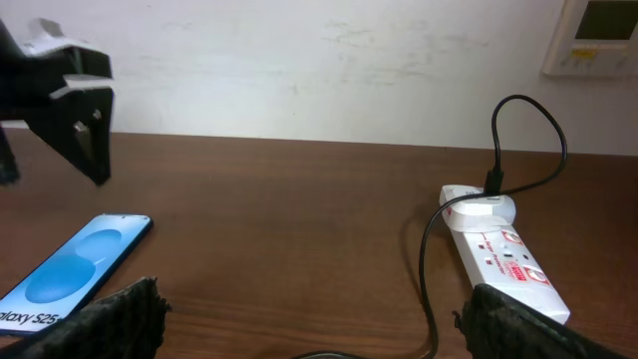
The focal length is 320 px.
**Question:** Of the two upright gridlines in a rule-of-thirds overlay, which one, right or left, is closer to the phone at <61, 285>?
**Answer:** Left

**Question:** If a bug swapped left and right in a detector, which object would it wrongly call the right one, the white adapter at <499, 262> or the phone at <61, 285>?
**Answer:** The phone

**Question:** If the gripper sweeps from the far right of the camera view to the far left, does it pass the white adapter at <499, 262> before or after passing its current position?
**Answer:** Before

